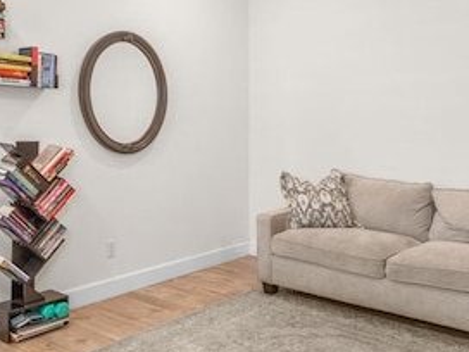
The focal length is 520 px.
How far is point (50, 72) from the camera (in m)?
3.32
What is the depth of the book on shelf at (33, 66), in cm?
322.9
